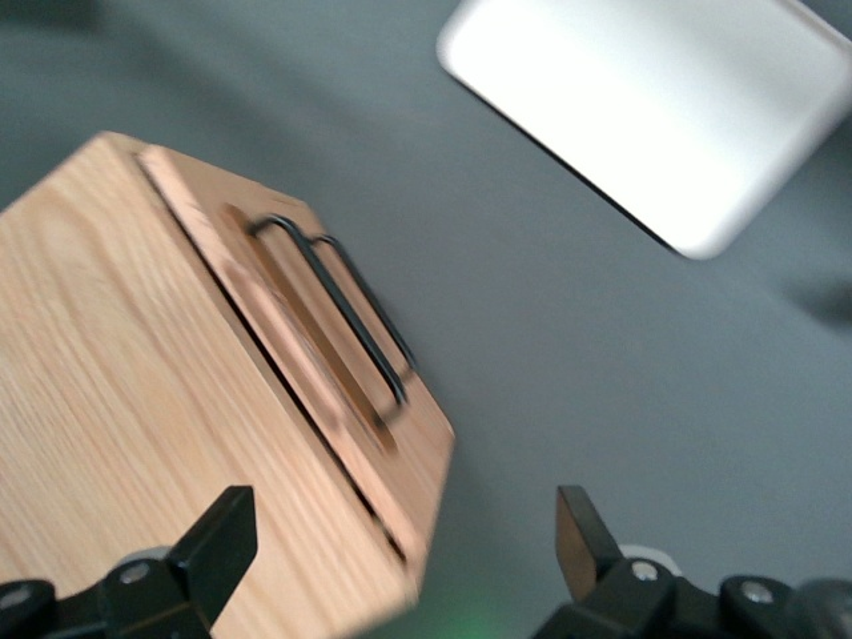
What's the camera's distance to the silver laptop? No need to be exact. 57 centimetres
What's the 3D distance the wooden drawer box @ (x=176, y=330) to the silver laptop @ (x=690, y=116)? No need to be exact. 57 centimetres
